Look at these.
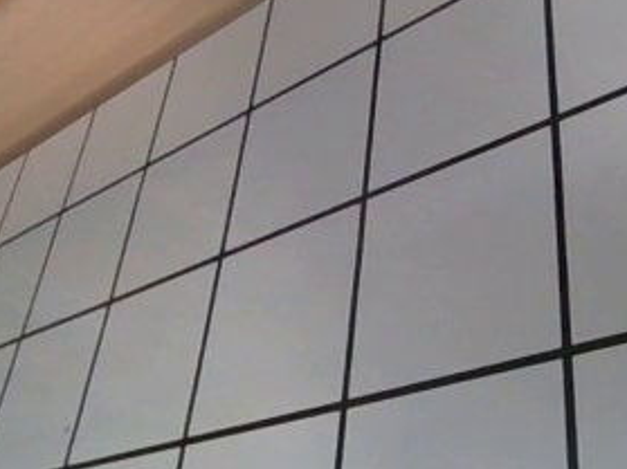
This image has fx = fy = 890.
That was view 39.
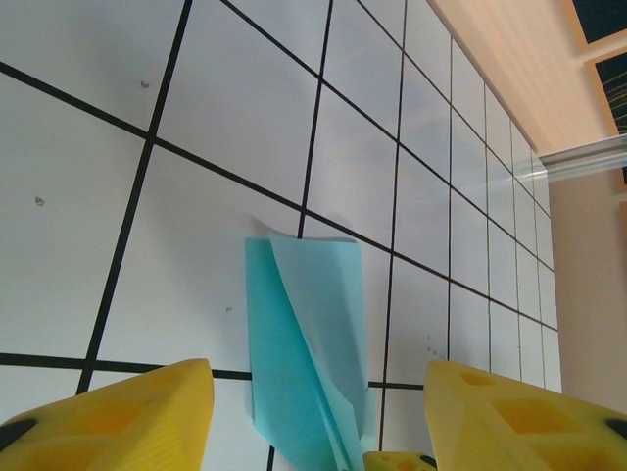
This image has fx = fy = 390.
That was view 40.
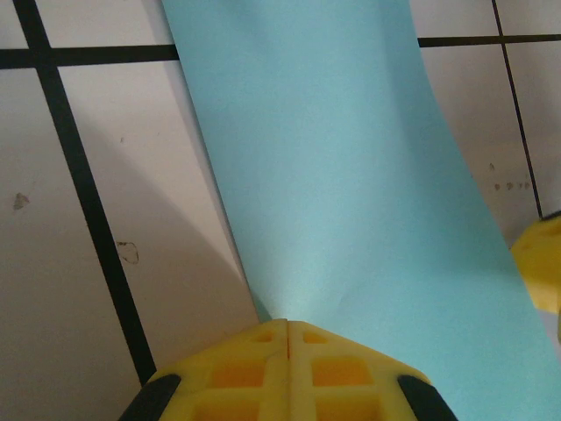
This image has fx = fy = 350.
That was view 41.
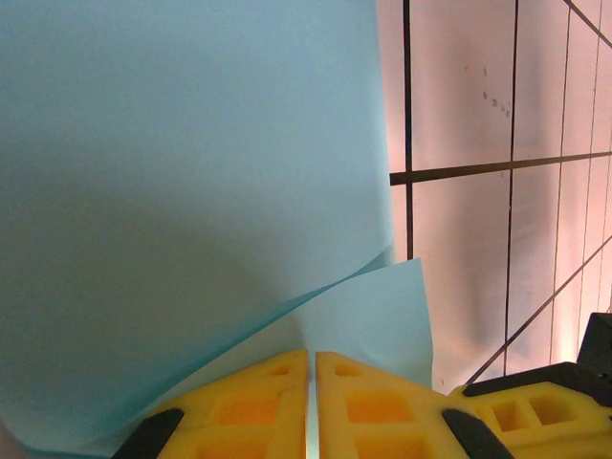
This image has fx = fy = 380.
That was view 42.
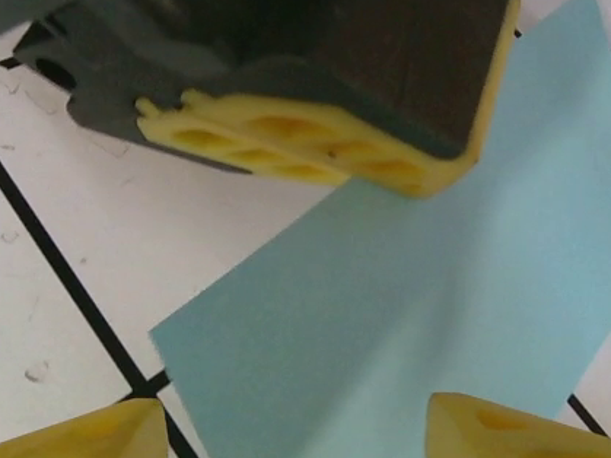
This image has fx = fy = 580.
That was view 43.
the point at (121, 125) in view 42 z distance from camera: 6 centimeters
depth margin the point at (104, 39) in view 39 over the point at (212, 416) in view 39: 26 centimeters
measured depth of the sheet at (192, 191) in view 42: 7 centimeters
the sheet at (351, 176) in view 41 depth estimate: 11 centimeters
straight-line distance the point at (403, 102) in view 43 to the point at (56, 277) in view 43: 11 centimeters
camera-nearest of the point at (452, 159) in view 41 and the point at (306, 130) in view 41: the point at (306, 130) in view 41
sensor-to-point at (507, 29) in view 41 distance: 18 centimeters
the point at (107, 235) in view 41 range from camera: 8 centimeters
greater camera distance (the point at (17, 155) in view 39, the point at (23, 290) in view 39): the point at (17, 155) in view 39
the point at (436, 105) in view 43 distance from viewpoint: 7 centimeters
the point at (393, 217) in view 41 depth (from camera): 12 centimeters
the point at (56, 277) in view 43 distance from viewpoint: 14 centimeters
